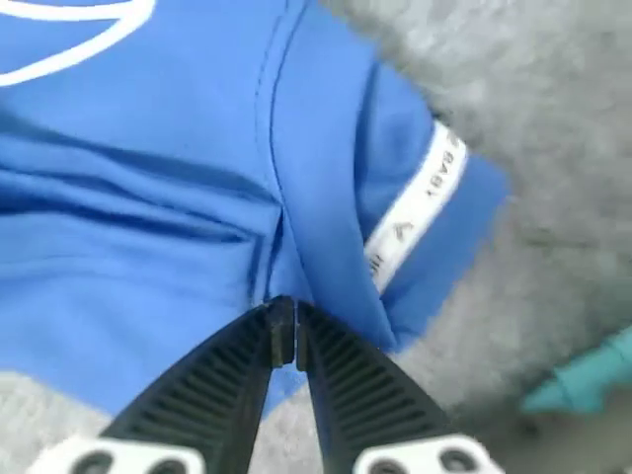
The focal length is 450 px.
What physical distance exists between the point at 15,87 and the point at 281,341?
0.105m

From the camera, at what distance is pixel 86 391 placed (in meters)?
0.148

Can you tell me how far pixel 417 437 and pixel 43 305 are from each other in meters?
0.117

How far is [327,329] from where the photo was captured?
0.118 meters

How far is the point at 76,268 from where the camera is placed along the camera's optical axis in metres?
0.135

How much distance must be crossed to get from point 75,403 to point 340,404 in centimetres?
12.0

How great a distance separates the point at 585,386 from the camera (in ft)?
0.466

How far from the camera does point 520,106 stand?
0.129 metres

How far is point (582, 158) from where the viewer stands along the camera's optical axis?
0.134 meters

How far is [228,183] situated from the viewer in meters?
0.131

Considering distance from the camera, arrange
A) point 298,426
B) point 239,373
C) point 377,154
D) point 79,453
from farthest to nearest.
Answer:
point 298,426 > point 377,154 > point 239,373 > point 79,453

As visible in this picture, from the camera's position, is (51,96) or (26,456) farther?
(26,456)

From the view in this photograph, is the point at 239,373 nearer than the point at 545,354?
Yes

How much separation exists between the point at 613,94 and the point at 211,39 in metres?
0.114

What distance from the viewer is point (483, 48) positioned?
0.407 feet

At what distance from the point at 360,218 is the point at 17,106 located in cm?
10.5

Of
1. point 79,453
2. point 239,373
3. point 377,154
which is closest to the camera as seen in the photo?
point 79,453

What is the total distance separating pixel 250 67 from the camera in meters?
0.125

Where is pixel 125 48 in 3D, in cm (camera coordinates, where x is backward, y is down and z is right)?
(-12.5, -5.1, -5.2)

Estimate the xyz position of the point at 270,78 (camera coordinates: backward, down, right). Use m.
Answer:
(-0.124, -0.043, -0.012)

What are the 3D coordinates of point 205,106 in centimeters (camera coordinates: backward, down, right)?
(-12.9, -3.7, -3.1)

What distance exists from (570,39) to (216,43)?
97 mm
